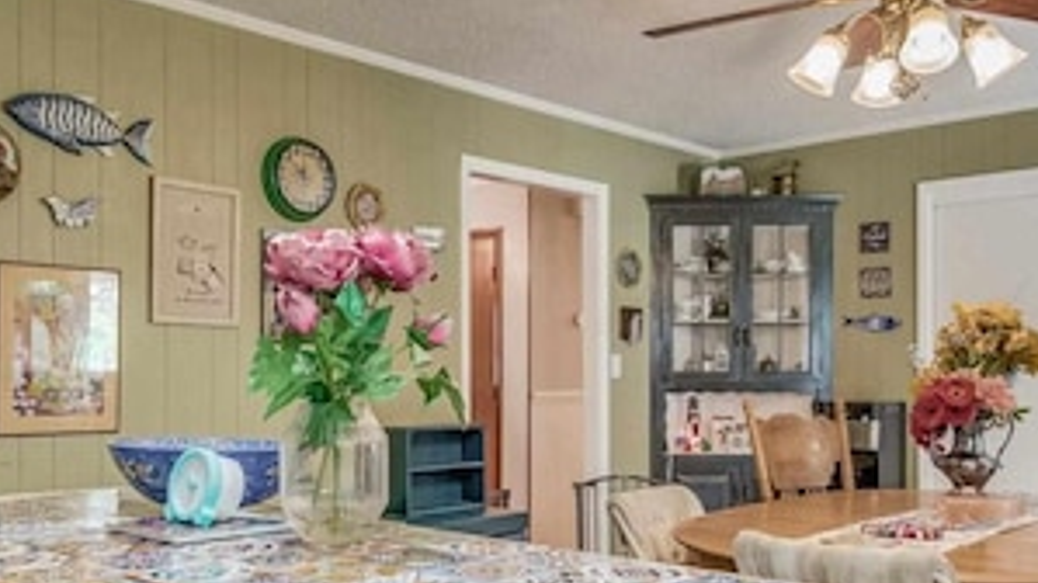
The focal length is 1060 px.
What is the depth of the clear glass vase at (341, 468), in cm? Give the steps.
Edges: (357, 412), (356, 539)
Actual span ≈ 17.6 cm
Span in the image = √((357 - 356)² + (539 - 412)²) = 127 px
Depth = focal length × actual span / span in the image = 1060 × 17.6 / 127 = 146.9 cm
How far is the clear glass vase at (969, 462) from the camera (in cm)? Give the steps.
Edges: (923, 451), (1007, 451)
Actual span ≈ 25.4 cm
Span in the image = 1007 - 923 = 84 px
Depth = focal length × actual span / span in the image = 1060 × 25.4 / 84 = 320.5 cm
